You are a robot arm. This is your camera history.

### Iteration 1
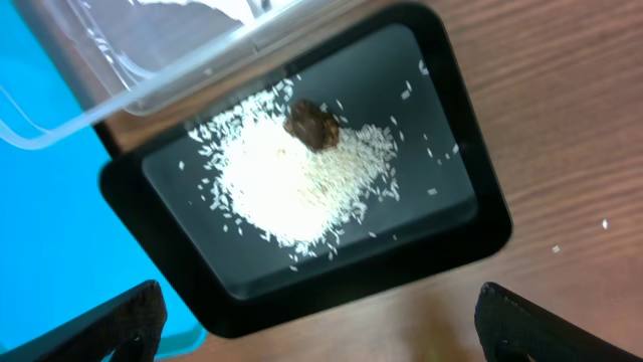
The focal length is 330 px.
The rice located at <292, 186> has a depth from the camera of 274 mm.
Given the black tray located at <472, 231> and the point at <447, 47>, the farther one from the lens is the black tray located at <472, 231>.
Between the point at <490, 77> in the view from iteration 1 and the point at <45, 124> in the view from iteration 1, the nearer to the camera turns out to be the point at <490, 77> in the view from iteration 1.

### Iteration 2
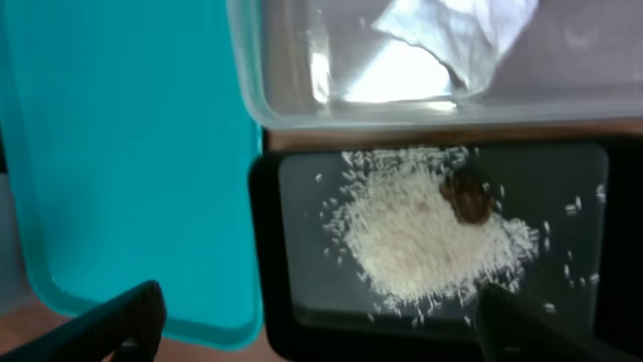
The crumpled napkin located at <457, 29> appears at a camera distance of 204 mm.
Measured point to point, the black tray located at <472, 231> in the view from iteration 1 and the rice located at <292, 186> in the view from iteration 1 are 153 mm apart.
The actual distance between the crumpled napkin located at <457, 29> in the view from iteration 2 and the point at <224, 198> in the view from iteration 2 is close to 236 mm.
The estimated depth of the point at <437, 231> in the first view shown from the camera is 278 mm.
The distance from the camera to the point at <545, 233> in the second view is 246 mm.
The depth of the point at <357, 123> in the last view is 262 mm.
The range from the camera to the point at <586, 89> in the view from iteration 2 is 220 mm.
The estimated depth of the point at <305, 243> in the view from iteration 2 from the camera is 300 mm.
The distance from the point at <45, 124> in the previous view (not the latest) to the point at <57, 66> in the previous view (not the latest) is 58 mm.
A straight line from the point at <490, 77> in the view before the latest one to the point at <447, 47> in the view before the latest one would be 61 mm long.
